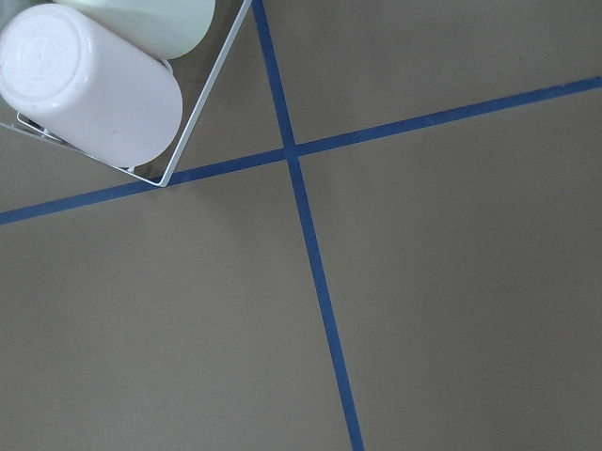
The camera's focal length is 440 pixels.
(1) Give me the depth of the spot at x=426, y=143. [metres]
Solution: About 0.369 metres from the camera.
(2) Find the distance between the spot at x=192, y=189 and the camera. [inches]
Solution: 14.7 inches from the camera.
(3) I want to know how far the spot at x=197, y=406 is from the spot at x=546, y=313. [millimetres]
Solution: About 307 millimetres.
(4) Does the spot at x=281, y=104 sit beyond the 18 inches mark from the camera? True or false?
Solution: false
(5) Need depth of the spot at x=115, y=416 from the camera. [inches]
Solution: It's roughly 14.8 inches from the lens.
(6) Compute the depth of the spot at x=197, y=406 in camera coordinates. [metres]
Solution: Approximately 0.375 metres.
